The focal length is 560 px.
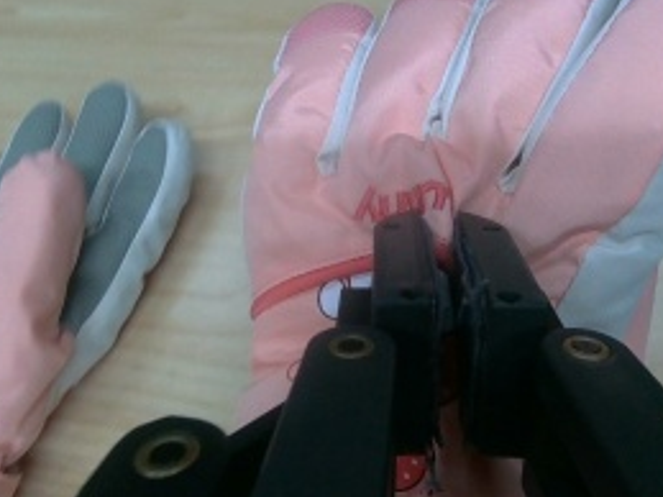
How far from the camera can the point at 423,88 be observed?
119mm

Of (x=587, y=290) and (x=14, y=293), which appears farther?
(x=14, y=293)

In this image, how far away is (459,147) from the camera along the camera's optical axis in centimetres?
11.1

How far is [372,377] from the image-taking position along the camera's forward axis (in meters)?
0.065

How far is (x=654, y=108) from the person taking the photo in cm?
9.4

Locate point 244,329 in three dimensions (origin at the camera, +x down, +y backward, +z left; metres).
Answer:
(0.031, -0.222, 0.033)

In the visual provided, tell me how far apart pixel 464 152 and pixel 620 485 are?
0.075m

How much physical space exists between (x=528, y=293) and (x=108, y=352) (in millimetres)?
191

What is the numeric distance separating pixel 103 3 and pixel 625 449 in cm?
34.5

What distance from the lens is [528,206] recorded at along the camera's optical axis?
0.106 meters

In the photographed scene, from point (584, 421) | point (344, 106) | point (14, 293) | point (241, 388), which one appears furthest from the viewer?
point (241, 388)

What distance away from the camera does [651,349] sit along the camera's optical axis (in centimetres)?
19.8

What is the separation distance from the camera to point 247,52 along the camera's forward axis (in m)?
0.287

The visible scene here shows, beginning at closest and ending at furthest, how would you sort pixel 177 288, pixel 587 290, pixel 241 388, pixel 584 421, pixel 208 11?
pixel 584 421 → pixel 587 290 → pixel 241 388 → pixel 177 288 → pixel 208 11

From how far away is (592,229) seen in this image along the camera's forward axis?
99 mm

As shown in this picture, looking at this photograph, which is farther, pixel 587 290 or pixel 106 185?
pixel 106 185

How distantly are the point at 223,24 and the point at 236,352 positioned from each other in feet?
0.589

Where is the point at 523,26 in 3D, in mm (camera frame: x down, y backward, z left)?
(-47, -114, -41)

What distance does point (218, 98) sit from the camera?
27.6 centimetres

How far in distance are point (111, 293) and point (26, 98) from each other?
140mm

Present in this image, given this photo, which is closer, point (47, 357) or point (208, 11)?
point (47, 357)

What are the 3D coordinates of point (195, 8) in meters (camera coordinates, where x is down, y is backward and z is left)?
(-0.131, -0.307, 0.073)
